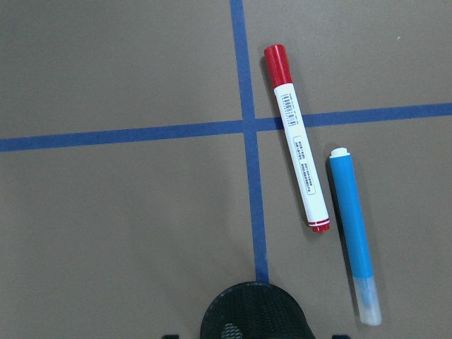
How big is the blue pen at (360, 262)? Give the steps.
Physical size ≈ 13.3 cm
Edges: (338, 148), (372, 325)
Apparent size = √((372 − 338)² + (325 − 148)²) = 180 px
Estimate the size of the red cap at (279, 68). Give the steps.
Physical size ≈ 2.9 cm
Edges: (273, 45), (283, 83)
Apparent size = √((283 − 273)² + (83 − 45)²) = 39 px
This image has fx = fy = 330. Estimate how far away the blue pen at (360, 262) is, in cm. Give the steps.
Depth = focal length × physical size ÷ apparent size = 330 × 13.3 ÷ 180 = 24.4 cm
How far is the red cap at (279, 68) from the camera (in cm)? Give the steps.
Depth = focal length × physical size ÷ apparent size = 330 × 2.9 ÷ 39 = 24.5 cm
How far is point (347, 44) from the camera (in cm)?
25.7
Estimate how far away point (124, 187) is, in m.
0.25
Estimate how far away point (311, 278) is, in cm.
25.1
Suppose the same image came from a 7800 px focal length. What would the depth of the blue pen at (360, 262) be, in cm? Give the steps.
Depth = focal length × physical size ÷ apparent size = 7800 × 13.3 ÷ 180 = 576.3 cm
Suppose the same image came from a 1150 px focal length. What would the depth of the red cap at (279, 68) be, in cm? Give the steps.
Depth = focal length × physical size ÷ apparent size = 1150 × 2.9 ÷ 39 = 85.5 cm
